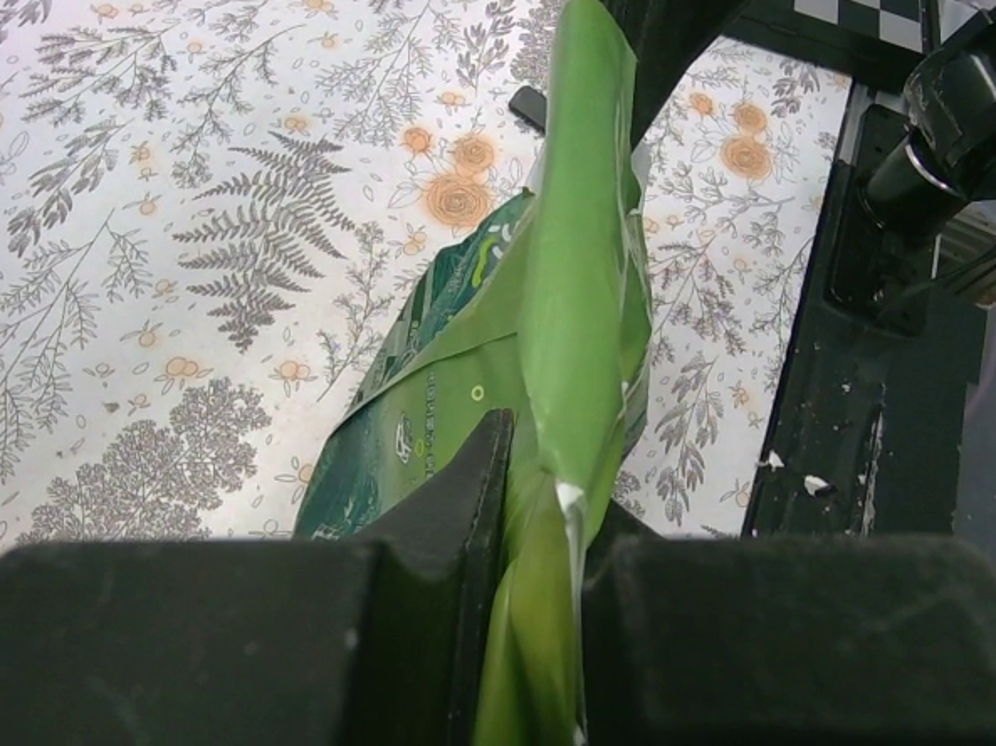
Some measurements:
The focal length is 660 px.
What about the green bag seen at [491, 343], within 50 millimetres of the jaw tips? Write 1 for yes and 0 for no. 1
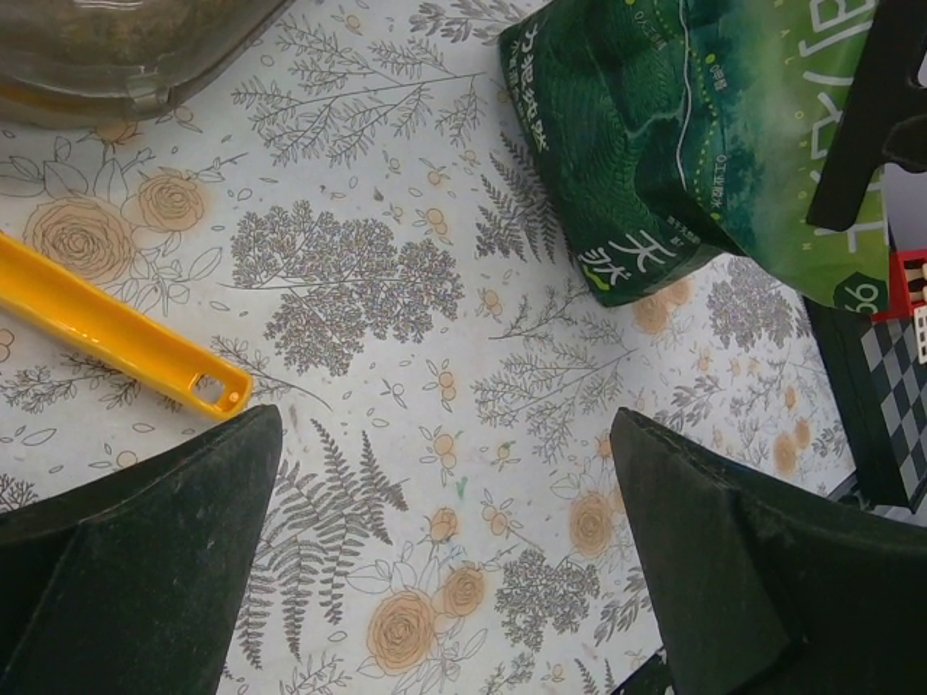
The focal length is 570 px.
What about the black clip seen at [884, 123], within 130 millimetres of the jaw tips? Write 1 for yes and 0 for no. 0
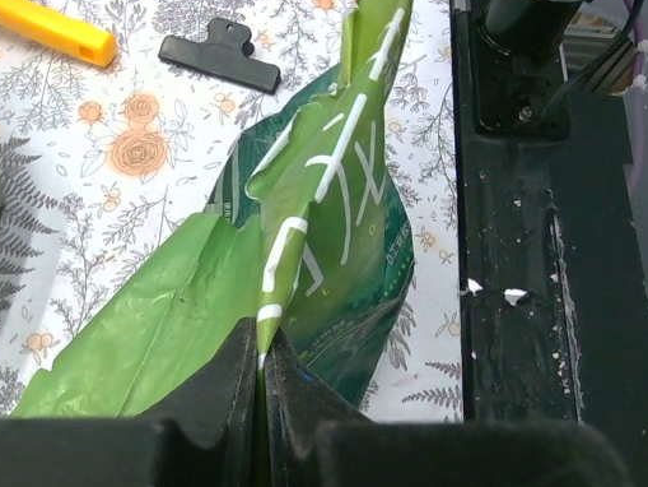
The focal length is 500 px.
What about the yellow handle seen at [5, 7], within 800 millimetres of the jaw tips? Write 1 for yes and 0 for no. 1
